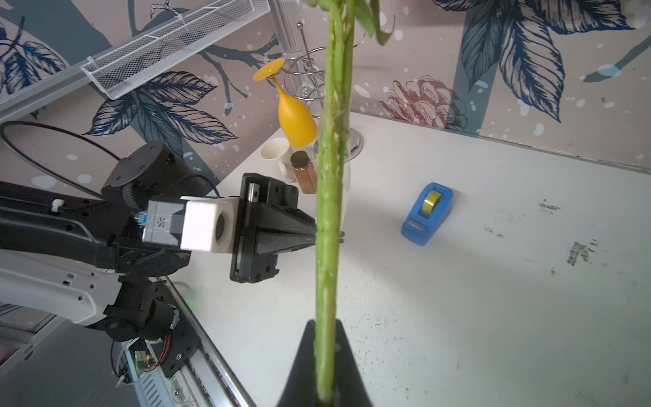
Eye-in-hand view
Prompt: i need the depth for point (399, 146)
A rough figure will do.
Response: Around 0.64 meters

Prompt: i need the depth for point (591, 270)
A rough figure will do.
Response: Around 0.36 meters

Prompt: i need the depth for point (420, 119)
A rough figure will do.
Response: Around 0.70 meters

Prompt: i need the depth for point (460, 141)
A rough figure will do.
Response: Around 0.59 meters

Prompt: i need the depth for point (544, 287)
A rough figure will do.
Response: Around 0.36 meters

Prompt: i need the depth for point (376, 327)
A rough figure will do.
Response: Around 0.39 meters

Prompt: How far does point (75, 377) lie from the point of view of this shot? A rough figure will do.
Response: Around 0.46 meters

